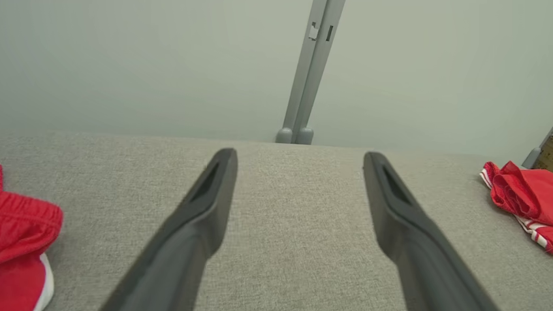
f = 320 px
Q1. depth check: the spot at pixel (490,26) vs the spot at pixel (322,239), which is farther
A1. the spot at pixel (490,26)

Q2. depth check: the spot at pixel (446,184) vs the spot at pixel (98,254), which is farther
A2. the spot at pixel (446,184)

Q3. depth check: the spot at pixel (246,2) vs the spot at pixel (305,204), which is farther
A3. the spot at pixel (246,2)

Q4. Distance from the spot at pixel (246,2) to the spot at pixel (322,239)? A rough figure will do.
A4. ~19 inches

